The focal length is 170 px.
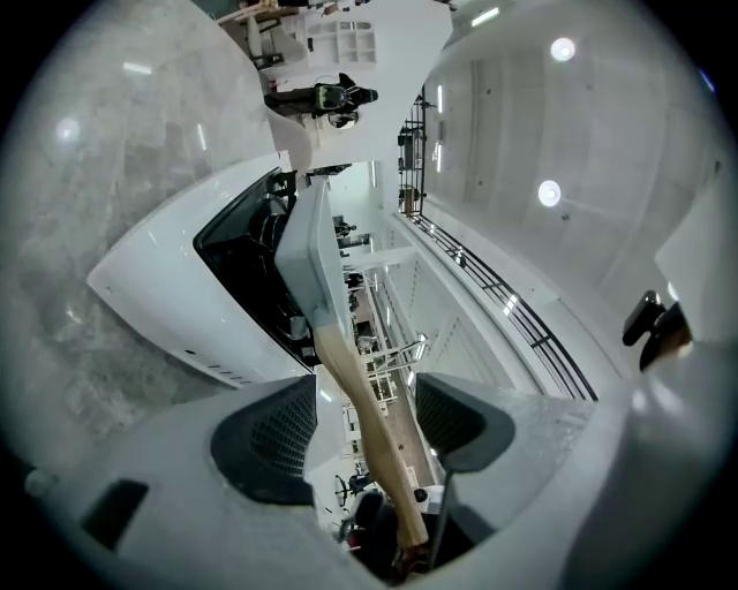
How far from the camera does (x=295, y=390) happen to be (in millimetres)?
72

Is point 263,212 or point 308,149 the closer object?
point 263,212

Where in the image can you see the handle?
(352, 375)

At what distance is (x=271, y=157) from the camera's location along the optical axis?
0.555 feet

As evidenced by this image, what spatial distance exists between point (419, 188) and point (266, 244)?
6095 millimetres

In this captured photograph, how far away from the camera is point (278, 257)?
10.5cm

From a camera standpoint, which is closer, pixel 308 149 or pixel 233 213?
pixel 233 213

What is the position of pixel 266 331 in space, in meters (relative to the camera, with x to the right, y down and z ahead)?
(-0.086, 0.034, 0.133)

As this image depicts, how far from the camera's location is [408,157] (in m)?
4.344

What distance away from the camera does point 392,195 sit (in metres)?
4.790

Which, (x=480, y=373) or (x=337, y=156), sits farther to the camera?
(x=337, y=156)

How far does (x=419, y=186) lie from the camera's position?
4966 mm

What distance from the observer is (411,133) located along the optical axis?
3.893 meters

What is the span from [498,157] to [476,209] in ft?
5.501

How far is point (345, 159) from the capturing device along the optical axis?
303.6 cm

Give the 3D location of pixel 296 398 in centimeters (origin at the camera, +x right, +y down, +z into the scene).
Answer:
(-3.4, 5.1, 7.2)

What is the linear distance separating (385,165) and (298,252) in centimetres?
543.0

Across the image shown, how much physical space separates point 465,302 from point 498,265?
2.253m
